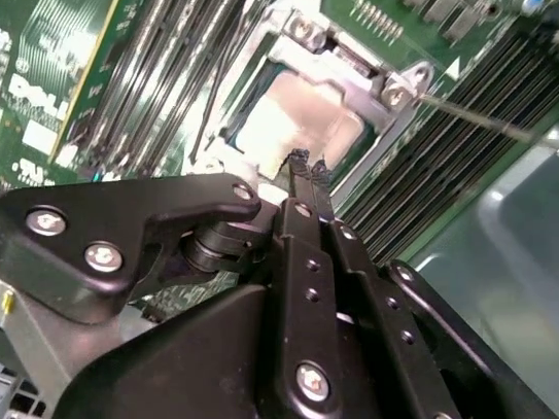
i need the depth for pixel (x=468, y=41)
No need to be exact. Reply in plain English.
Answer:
The distance between the lens and pixel (x=468, y=41) is 6 inches.
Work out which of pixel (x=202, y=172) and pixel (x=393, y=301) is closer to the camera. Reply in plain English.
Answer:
The nearer to the camera, of pixel (x=202, y=172) and pixel (x=393, y=301), is pixel (x=393, y=301).
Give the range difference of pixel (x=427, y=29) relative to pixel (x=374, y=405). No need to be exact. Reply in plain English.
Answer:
The depth of pixel (x=427, y=29) exceeds that of pixel (x=374, y=405) by 3 inches.
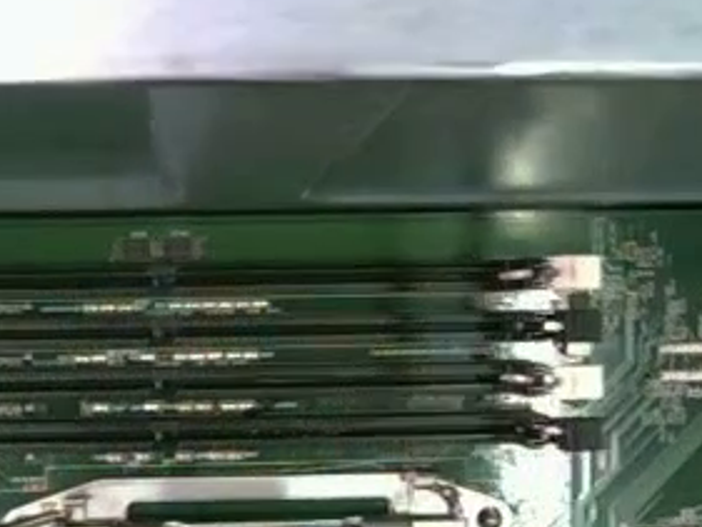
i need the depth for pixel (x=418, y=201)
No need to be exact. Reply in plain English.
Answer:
The distance between the lens and pixel (x=418, y=201) is 8 inches.
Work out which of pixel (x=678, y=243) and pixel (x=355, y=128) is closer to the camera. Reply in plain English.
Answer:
The nearer to the camera, of pixel (x=678, y=243) and pixel (x=355, y=128), is pixel (x=355, y=128).
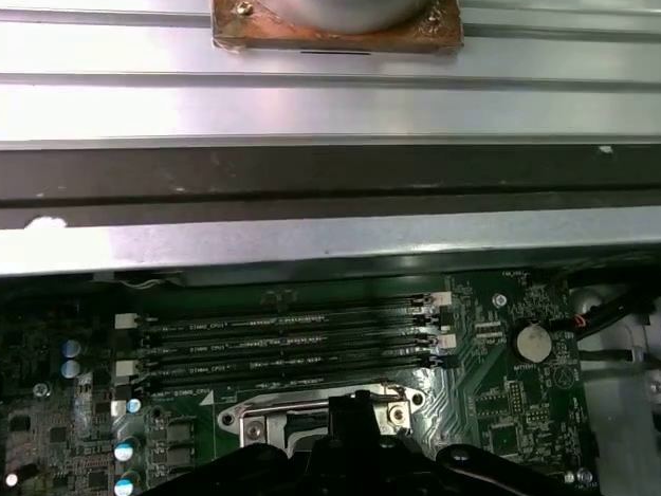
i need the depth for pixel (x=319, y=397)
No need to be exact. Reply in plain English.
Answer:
The distance between the lens and pixel (x=319, y=397) is 8 inches.
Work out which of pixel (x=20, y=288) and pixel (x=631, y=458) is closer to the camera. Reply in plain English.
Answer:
The nearer to the camera, of pixel (x=20, y=288) and pixel (x=631, y=458), is pixel (x=20, y=288).
